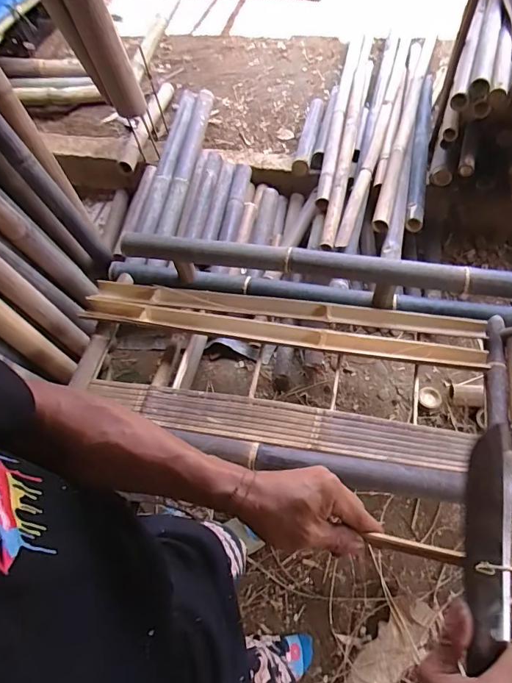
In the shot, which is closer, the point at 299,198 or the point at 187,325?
the point at 187,325

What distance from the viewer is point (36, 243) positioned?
54.43 inches

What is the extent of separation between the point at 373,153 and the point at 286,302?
2.478ft

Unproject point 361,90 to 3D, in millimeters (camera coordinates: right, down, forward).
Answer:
(470, -1086, 1897)

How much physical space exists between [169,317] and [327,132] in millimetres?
1006

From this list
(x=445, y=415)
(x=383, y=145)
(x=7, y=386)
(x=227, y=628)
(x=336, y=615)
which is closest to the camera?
(x=7, y=386)

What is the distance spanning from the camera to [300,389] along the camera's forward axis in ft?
4.846

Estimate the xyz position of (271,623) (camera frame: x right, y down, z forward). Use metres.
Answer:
(0.049, 0.762, 1.152)

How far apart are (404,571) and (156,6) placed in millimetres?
2697

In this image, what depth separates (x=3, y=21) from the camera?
181.7 centimetres

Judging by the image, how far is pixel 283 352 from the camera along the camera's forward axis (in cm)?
153.4

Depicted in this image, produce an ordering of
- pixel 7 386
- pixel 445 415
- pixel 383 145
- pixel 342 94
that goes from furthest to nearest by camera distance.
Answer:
pixel 342 94 > pixel 383 145 > pixel 445 415 > pixel 7 386

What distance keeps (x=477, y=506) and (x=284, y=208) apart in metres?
1.549

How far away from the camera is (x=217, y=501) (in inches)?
14.52

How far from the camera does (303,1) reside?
234.3 cm

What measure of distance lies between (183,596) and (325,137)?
166.0 cm

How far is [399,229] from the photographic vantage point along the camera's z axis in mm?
1401

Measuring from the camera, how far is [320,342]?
1.179 m

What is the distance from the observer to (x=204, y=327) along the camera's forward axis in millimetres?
1246

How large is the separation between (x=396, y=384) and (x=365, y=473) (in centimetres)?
50.7

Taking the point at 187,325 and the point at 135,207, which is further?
the point at 135,207

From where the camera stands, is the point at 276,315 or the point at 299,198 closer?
the point at 276,315

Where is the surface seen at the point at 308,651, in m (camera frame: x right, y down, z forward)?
(0.142, 0.808, 1.098)
